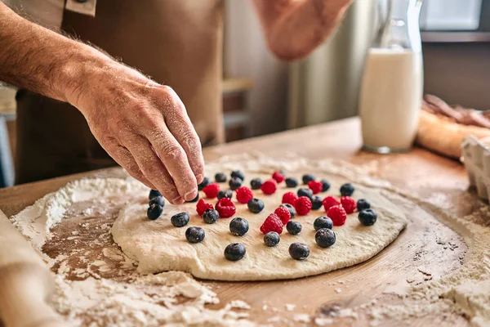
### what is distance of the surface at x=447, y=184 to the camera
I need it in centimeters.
approx. 78.0 cm

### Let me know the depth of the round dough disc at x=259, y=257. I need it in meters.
approx. 0.590 m

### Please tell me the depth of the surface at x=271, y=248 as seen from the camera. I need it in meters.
approx. 0.606 m

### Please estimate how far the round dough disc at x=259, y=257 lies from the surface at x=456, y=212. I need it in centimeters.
approx. 23.0 cm

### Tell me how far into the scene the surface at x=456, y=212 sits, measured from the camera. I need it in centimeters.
approx. 69.7 cm

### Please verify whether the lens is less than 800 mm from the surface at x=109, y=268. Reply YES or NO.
YES

